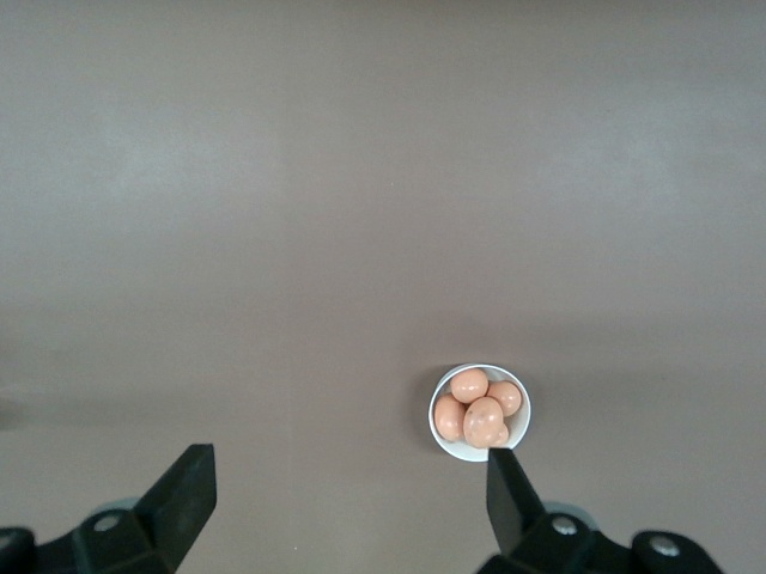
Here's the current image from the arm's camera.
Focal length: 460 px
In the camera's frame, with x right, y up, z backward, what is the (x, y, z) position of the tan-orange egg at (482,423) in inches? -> (4.2, -5.9, -20.1)
